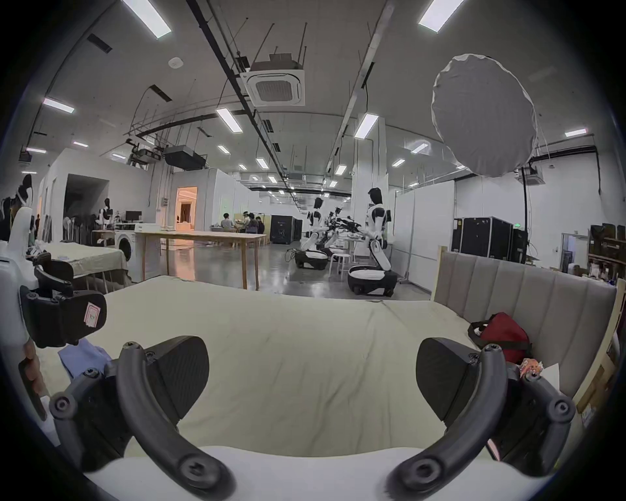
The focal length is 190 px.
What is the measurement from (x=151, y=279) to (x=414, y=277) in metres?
3.59

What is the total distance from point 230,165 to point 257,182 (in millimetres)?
1539

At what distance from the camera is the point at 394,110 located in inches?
175.02

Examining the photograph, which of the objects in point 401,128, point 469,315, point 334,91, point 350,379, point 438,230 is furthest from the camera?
point 401,128

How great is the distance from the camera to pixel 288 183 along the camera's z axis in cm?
801.1

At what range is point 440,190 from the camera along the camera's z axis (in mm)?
2340

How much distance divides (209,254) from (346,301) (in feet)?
16.83

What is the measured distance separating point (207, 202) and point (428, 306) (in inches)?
290.29

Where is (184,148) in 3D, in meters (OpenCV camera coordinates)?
(-4.344, -3.428, 4.623)

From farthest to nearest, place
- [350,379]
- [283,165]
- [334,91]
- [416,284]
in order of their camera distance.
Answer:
[283,165] → [334,91] → [416,284] → [350,379]

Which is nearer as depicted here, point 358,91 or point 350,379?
point 350,379

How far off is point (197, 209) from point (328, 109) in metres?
6.10

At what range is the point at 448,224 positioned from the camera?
86.59 inches

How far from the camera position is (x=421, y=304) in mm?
1010

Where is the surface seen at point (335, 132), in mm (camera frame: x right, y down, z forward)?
(878, -4546, 6149)

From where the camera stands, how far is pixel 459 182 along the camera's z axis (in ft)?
20.23

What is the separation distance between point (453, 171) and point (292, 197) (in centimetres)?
775.4

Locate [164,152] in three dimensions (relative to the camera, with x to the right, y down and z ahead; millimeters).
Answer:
(-5172, -3415, 4482)

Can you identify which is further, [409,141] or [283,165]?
[283,165]

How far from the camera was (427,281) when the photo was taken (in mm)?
2601

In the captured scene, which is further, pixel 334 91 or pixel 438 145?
pixel 438 145

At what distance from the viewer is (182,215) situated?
6533 millimetres

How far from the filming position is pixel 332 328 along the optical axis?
0.73 metres
